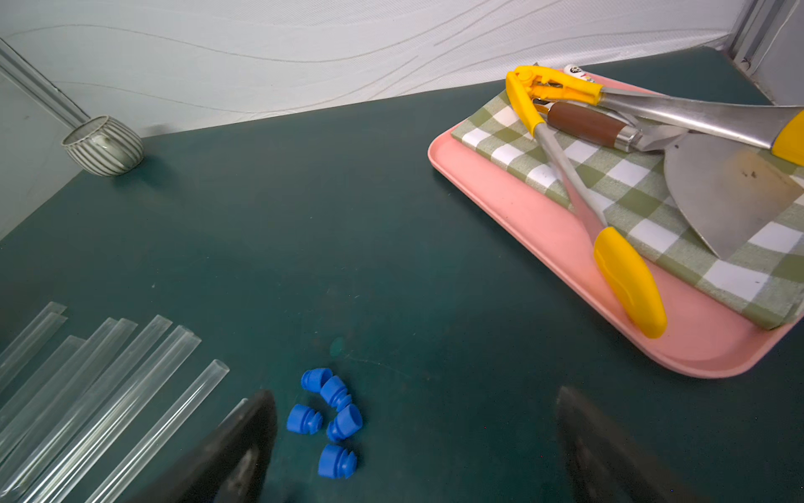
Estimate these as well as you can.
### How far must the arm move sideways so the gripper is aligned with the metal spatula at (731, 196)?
right: 23.2 centimeters

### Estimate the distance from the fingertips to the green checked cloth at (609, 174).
26.4 centimeters

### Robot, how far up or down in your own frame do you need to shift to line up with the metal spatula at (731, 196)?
up: 2.5 centimeters

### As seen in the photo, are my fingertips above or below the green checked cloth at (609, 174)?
below

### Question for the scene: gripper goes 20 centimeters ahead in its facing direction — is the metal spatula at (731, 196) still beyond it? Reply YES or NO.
NO

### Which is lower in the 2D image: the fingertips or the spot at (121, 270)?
the fingertips

